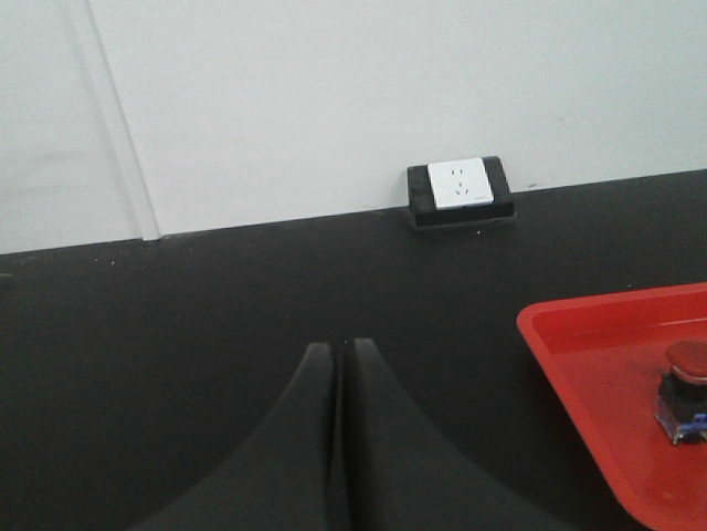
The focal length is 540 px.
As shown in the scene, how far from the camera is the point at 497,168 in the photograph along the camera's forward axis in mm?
847

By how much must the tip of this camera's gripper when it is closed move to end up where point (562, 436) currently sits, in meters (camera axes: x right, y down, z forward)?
(0.178, 0.127, 0.322)

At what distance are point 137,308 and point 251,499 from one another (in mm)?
697

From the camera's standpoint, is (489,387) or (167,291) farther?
(167,291)

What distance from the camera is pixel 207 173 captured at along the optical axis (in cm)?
87.2

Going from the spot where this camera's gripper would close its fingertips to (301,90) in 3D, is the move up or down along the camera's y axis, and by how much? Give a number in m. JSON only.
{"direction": "up", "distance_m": 0.256}

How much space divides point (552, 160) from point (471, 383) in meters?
0.503

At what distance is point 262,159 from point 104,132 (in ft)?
0.787

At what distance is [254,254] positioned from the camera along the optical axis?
809 millimetres

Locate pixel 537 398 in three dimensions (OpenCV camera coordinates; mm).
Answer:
(172, 139, 483)

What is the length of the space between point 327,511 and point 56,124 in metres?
0.896

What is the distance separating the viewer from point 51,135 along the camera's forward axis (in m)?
0.834

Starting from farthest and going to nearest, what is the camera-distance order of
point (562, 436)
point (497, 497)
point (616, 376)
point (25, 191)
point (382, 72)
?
point (25, 191) → point (382, 72) → point (616, 376) → point (562, 436) → point (497, 497)

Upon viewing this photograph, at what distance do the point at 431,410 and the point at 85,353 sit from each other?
1.315 ft

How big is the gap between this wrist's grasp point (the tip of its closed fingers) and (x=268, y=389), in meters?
0.439

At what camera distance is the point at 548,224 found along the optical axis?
786mm

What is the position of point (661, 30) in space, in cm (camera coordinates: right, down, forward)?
(46.2, -30.4, 79.4)

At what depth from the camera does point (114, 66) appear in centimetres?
79.3

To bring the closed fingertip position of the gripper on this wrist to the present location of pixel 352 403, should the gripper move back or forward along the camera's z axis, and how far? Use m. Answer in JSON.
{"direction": "back", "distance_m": 0.020}

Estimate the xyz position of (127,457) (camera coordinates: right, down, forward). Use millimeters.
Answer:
(-187, 189, 480)

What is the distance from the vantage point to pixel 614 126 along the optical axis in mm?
859

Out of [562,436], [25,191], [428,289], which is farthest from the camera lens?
[25,191]

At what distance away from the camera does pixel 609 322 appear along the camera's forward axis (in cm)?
54.9

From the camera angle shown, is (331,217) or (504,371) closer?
(504,371)

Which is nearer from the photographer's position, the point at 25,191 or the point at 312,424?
the point at 312,424

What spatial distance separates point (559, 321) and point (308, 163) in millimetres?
467

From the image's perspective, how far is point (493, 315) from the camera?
1.974 feet
